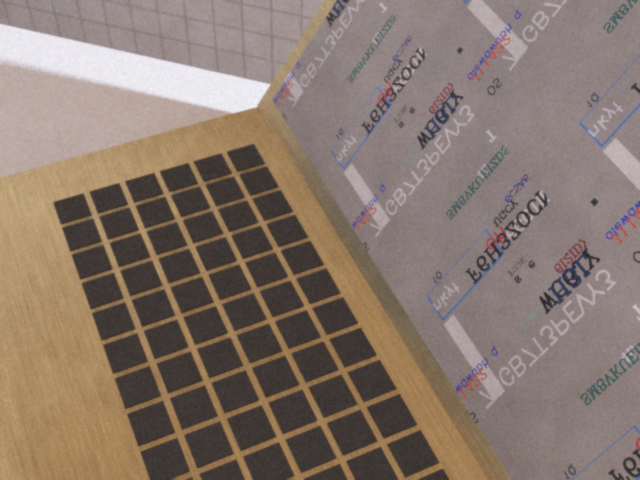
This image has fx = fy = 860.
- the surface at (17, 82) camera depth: 52.2 centimetres
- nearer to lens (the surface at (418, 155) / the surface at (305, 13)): the surface at (418, 155)
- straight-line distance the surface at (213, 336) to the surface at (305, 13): 49.7 centimetres
